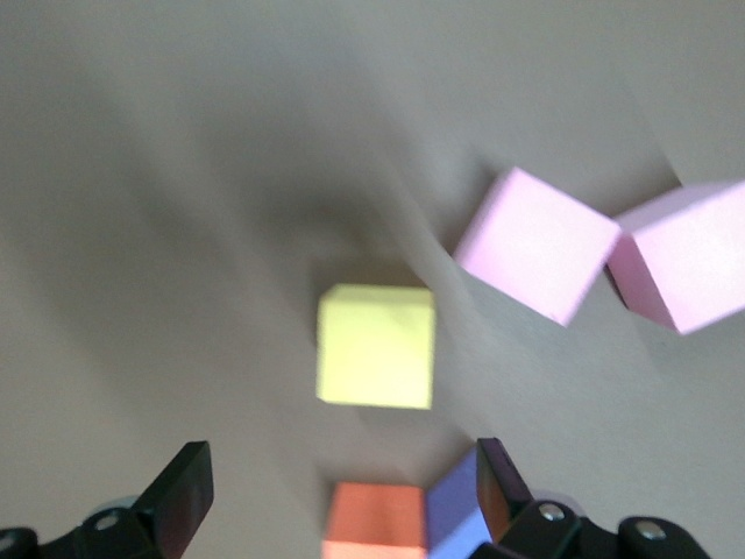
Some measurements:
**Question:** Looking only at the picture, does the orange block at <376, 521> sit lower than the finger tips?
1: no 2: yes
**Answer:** 2

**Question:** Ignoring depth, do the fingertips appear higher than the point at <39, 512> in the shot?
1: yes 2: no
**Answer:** 1

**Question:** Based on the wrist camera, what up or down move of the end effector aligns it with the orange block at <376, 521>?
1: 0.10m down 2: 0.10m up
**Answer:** 1

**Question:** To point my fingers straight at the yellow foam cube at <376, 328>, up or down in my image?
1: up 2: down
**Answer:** 1

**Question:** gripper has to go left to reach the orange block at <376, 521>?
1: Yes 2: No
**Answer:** 2

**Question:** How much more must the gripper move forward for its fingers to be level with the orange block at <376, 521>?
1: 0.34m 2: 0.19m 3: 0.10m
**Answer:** 3

